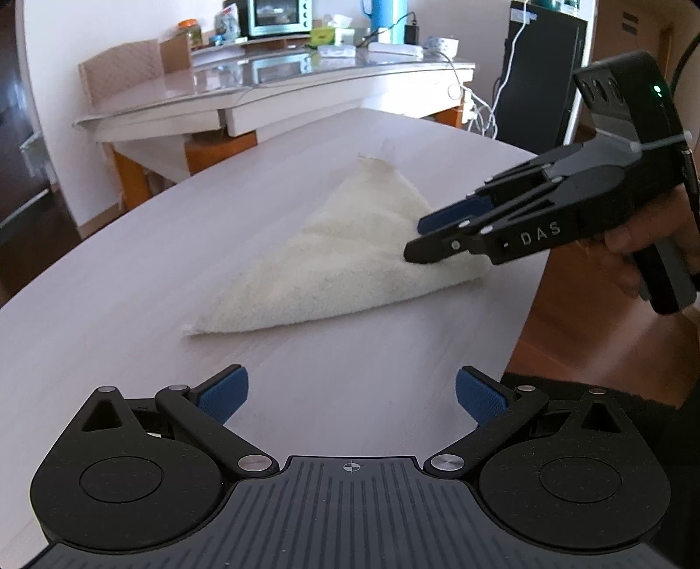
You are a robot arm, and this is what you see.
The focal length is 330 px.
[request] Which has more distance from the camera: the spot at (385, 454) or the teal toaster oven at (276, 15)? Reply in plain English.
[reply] In terms of distance to the camera, between the teal toaster oven at (276, 15) and the spot at (385, 454) the larger belongs to the teal toaster oven at (276, 15).
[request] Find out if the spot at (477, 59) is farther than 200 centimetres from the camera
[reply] No
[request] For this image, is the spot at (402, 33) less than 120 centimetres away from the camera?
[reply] Yes
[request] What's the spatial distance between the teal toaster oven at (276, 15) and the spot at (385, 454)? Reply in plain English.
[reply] Measured point to point, the teal toaster oven at (276, 15) and the spot at (385, 454) are 208.1 centimetres apart.
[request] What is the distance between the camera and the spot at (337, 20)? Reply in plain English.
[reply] The camera is separated from the spot at (337, 20) by 87.0 centimetres.
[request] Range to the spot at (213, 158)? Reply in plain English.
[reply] The spot at (213, 158) has a depth from the camera of 39.5 centimetres.
